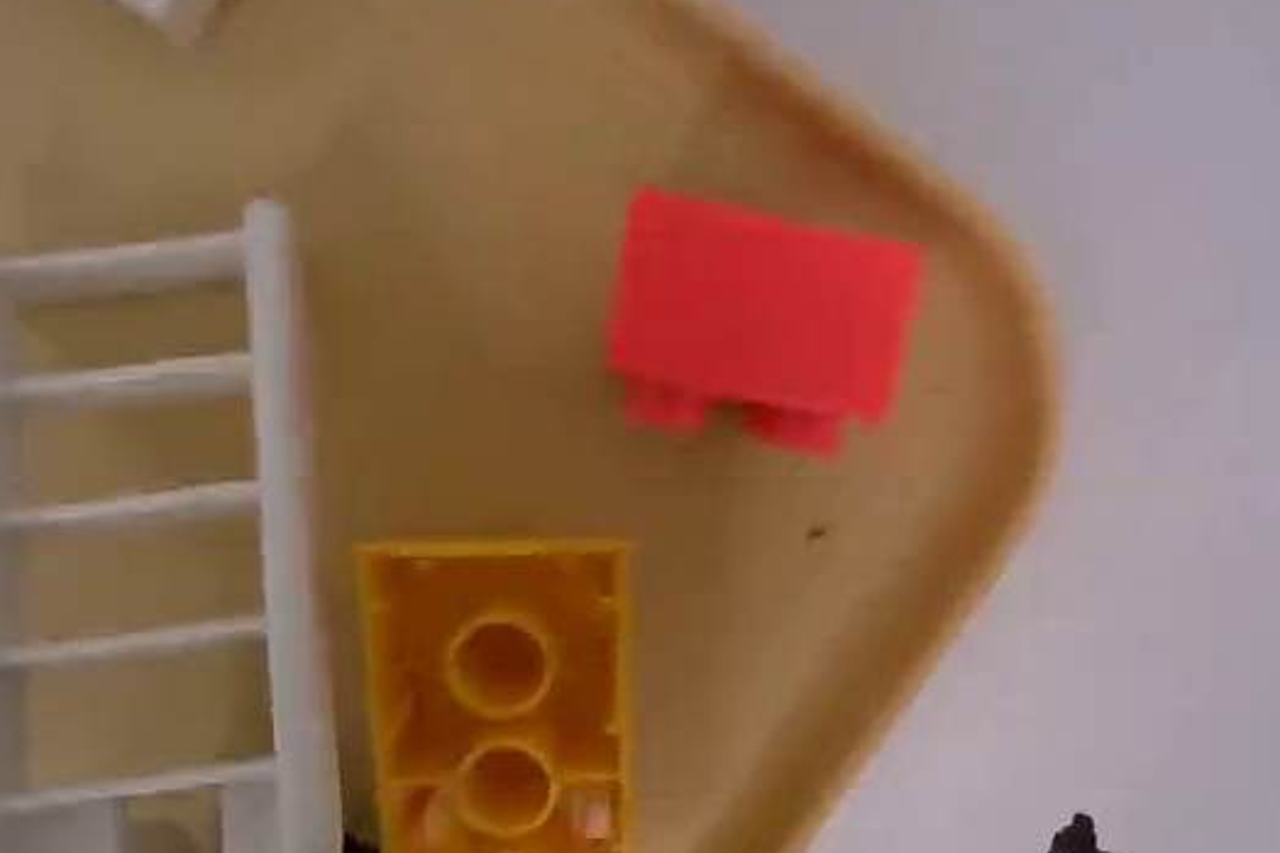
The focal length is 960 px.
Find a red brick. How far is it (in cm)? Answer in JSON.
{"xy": [768, 309], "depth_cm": 10.4}
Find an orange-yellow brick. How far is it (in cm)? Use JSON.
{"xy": [506, 776], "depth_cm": 12.4}
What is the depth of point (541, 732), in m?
0.123
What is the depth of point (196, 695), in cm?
13.9
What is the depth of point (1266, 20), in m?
0.135
